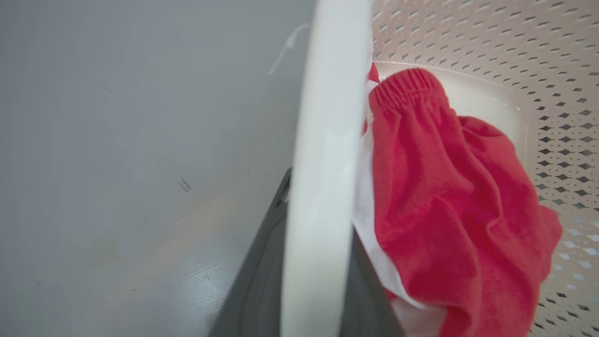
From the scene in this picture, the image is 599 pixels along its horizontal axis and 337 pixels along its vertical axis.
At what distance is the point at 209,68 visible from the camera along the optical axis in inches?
15.13

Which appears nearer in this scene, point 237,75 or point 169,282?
point 169,282

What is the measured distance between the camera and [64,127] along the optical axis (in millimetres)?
343

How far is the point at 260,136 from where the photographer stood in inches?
15.06

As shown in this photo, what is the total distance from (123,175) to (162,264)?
0.146 metres

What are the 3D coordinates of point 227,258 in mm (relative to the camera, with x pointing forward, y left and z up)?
(345, 109, -149)

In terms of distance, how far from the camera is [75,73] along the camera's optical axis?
355mm

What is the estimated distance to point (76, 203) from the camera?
1.075 feet

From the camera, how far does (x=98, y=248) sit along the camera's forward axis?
322 millimetres

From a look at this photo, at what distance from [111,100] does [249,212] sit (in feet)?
0.935

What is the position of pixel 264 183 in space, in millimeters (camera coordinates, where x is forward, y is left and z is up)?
(372, 56, -37)

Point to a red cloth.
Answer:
(449,201)

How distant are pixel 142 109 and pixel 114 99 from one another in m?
0.049

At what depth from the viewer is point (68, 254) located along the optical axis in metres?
0.316

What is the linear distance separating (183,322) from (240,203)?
0.188 m

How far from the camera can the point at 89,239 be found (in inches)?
12.67
